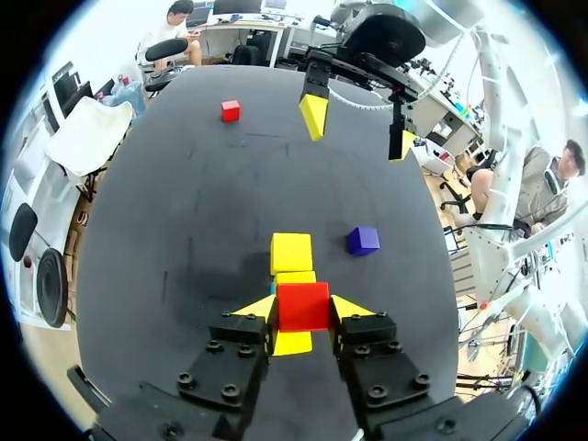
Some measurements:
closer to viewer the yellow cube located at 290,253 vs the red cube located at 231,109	yellow cube
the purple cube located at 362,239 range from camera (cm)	24
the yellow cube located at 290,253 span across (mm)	33
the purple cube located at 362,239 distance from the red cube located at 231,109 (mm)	314
